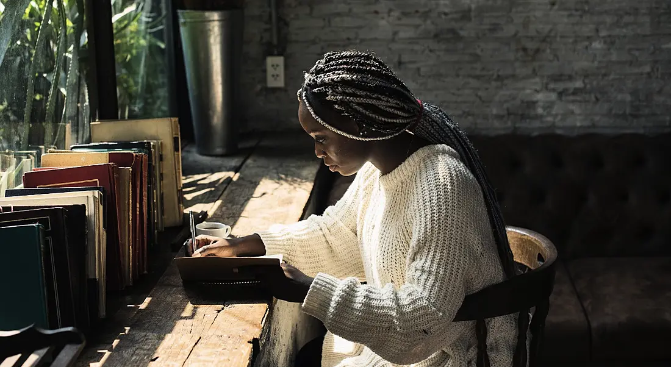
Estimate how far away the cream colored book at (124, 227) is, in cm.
171.5
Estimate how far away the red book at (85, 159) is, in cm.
179.0
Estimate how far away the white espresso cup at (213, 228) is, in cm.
187.8
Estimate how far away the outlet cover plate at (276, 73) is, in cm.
353.7
